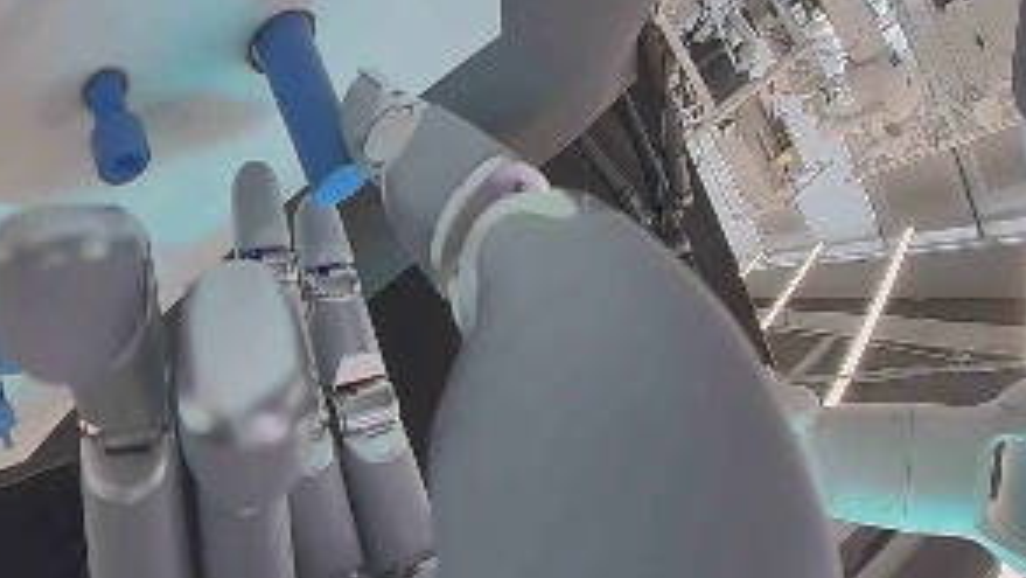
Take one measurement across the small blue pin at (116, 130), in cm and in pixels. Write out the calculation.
Actual size ≈ 2.4 cm
Opposite edges: (105, 67), (126, 185)
Size in the image = √((126 - 105)² + (185 - 67)²) = 120 px
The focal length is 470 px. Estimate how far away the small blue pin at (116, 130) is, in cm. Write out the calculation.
Distance from the camera = focal length · actual size / size in the image = 470 · 2.4 / 120 = 9.4 cm
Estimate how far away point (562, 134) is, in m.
0.531
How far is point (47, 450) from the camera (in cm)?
27.5
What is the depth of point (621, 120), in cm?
67.2
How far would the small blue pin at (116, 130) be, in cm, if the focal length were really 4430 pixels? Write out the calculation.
Distance from the camera = focal length · actual size / size in the image = 4430 · 2.4 / 120 = 88.6 cm
